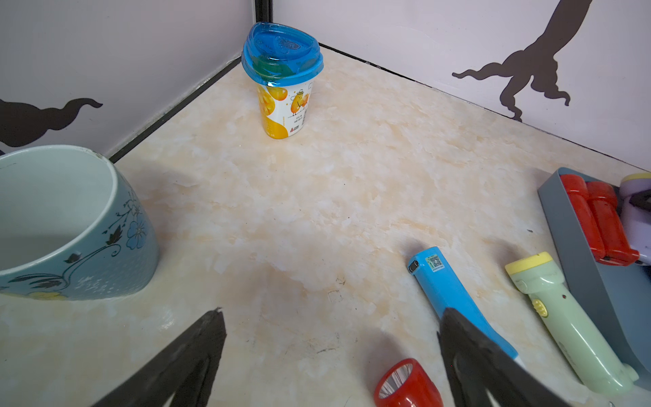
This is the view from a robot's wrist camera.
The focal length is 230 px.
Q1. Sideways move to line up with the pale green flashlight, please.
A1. 23.7 cm right

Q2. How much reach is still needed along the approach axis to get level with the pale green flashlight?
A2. approximately 8.5 cm

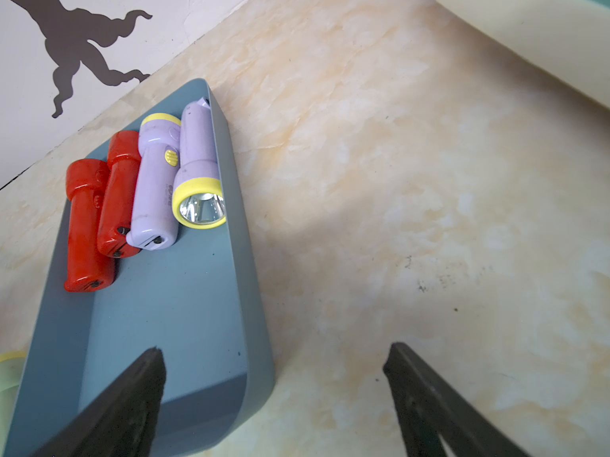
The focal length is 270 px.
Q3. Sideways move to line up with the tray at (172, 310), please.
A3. 8.4 cm left

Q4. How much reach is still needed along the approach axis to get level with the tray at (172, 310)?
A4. approximately 9.3 cm

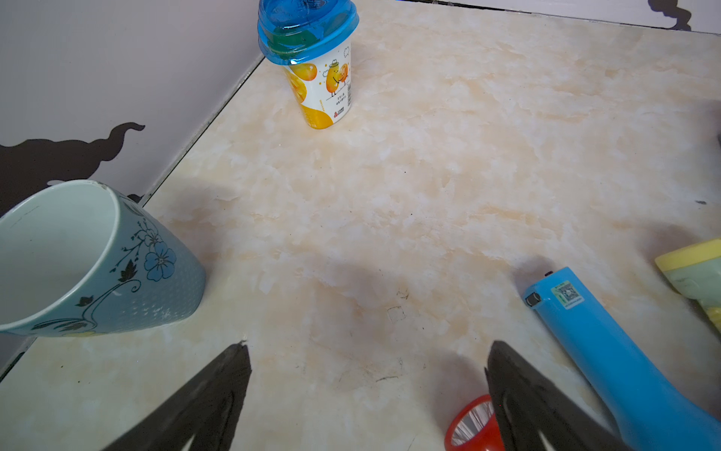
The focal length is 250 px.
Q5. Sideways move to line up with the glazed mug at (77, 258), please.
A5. 20.3 cm left

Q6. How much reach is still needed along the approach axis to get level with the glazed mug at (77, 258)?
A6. approximately 8.5 cm

